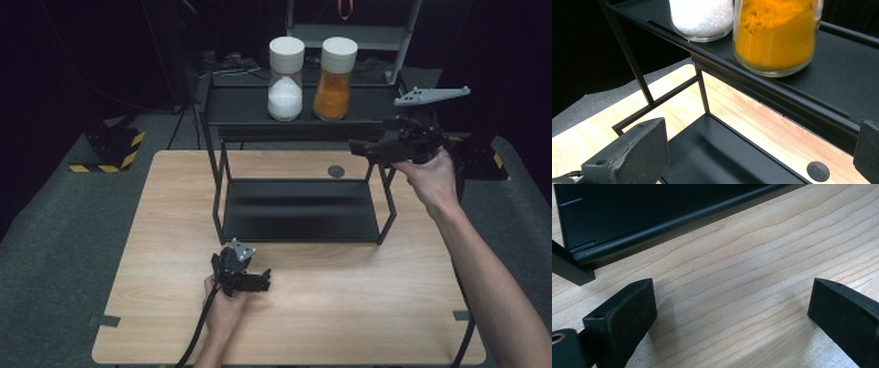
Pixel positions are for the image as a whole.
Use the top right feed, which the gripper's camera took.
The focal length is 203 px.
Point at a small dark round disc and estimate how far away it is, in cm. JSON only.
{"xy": [818, 170], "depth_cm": 41.8}
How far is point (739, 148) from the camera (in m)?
0.44
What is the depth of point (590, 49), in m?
1.05
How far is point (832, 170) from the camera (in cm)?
41.9
